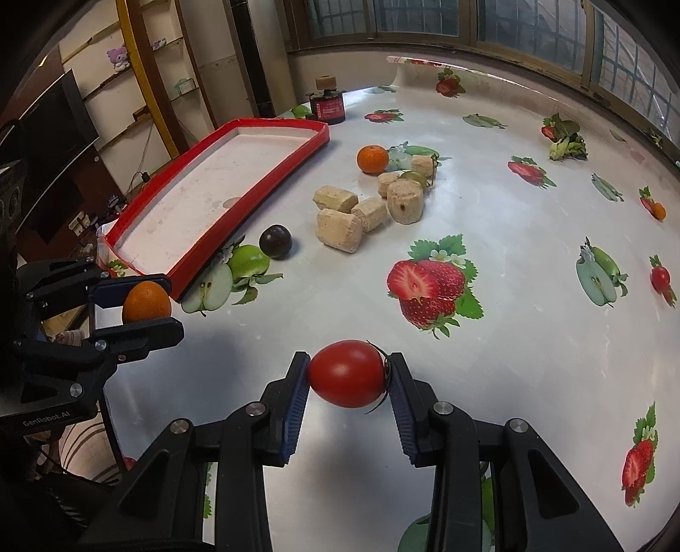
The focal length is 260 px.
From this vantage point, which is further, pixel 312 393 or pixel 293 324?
pixel 293 324

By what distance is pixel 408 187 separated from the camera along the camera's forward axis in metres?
0.215

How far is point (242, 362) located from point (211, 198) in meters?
0.226

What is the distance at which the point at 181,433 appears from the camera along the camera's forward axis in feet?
0.197

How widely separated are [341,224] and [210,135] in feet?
1.126

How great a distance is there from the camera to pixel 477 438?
0.201ft

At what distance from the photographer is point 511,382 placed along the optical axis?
13.9 cm

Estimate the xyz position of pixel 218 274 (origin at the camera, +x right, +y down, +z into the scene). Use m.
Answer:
(-0.117, -0.016, 0.218)

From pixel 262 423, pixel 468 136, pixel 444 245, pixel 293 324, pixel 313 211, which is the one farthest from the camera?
pixel 468 136

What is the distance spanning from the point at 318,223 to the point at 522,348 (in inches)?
7.13

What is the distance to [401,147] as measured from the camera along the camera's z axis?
0.312 meters

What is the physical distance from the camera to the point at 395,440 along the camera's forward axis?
132 mm

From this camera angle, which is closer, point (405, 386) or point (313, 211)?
point (405, 386)

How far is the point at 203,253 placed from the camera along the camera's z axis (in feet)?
0.695

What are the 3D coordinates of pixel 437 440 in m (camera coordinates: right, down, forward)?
(0.029, 0.047, 0.070)

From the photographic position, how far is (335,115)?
0.375 metres

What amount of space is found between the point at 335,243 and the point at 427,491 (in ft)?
0.608

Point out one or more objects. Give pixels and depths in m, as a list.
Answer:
- red tomato [347, 374]: 0.101 m
